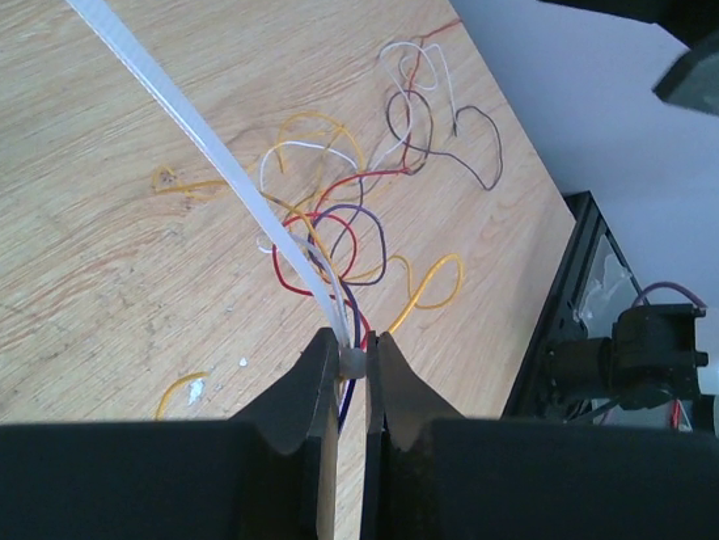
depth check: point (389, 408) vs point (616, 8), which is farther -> point (616, 8)
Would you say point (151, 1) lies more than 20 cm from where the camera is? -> yes
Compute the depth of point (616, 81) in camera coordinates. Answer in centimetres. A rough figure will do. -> about 65 cm
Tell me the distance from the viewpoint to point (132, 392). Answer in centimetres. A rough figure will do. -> about 27 cm
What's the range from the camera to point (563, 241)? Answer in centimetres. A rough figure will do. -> about 67 cm
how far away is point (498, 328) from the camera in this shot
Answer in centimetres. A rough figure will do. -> about 52 cm
